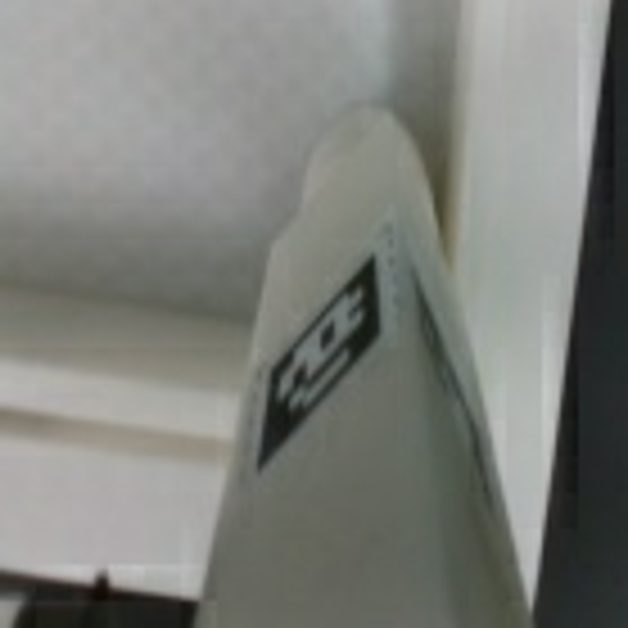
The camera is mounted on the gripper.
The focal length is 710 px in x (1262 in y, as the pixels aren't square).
Input: The point at (485, 332) closer than the point at (196, 210)?
A: No
B: Yes
Output: B
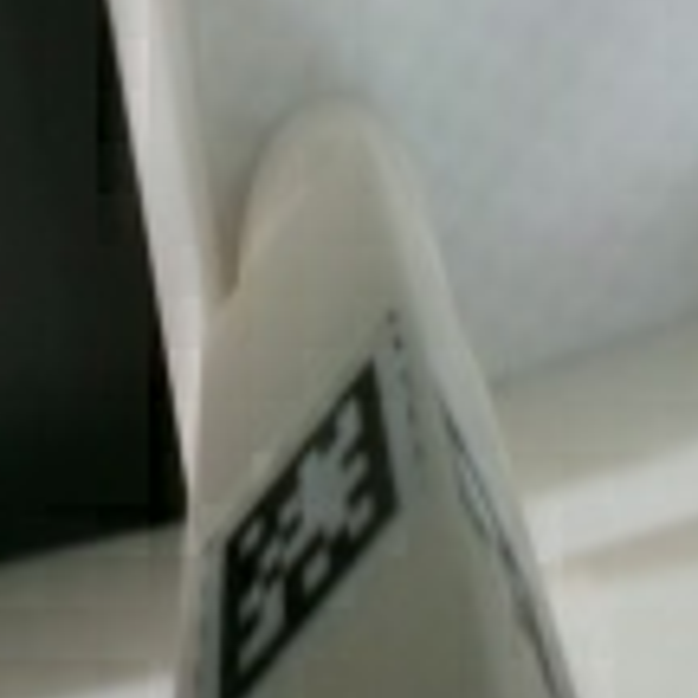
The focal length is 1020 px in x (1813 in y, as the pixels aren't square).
Input: The point at (164, 403) closer than the point at (300, 358)?
A: No
B: Yes
Output: A
